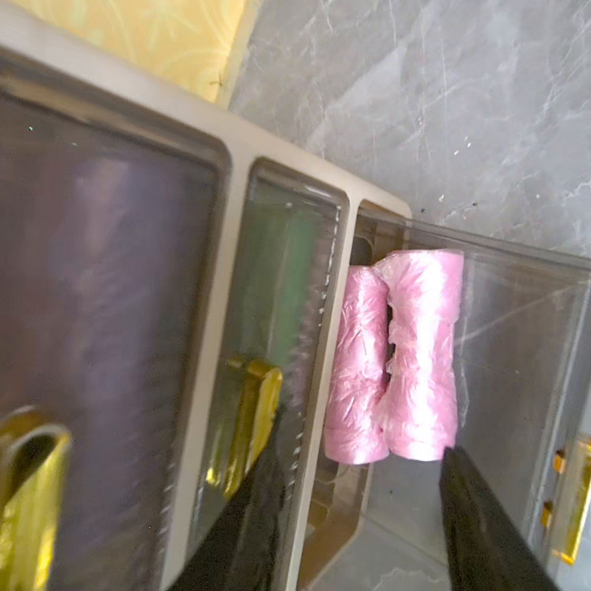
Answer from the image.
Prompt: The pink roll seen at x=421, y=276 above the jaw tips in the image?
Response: yes

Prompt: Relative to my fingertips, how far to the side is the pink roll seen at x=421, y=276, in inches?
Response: right 1.3

